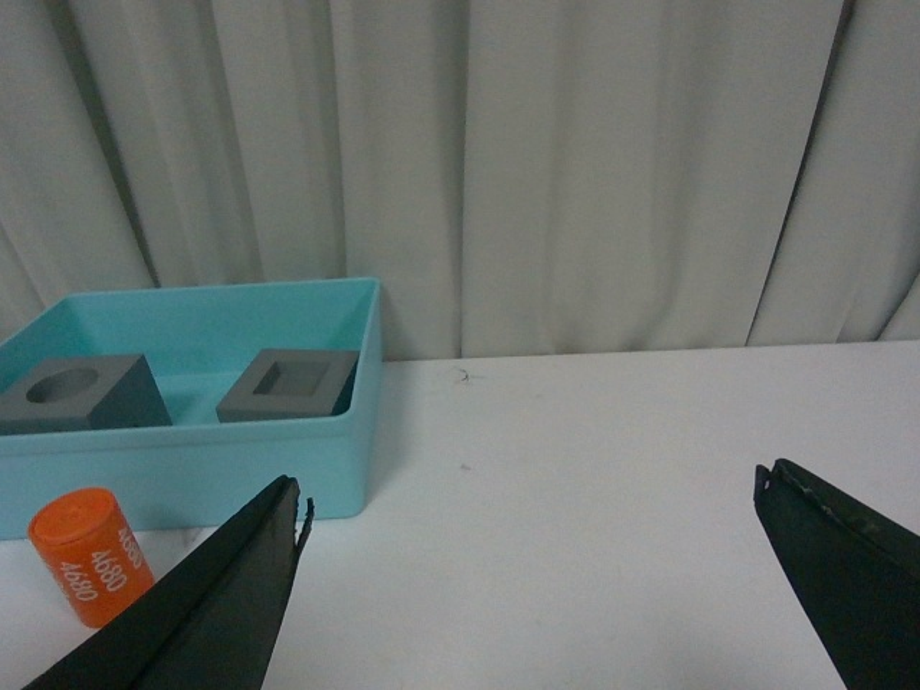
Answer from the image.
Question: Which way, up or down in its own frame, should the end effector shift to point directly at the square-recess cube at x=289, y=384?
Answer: Down

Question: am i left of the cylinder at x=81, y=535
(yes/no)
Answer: No

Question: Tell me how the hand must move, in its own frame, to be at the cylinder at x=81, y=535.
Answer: Left 22.7 cm, down 18.5 cm, forward 15.2 cm

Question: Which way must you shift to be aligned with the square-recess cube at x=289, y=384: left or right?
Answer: Left

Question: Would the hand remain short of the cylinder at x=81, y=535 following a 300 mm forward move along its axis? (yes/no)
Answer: No

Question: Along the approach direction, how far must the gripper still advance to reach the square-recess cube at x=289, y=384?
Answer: Approx. 31.5 cm

